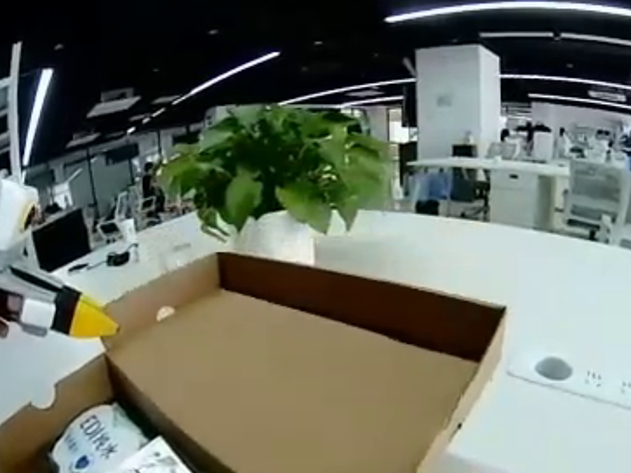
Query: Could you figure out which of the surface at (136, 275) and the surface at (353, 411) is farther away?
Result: the surface at (136, 275)
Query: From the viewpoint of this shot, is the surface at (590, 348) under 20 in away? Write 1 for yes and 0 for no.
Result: 1
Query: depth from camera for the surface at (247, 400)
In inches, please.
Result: 7.7 in
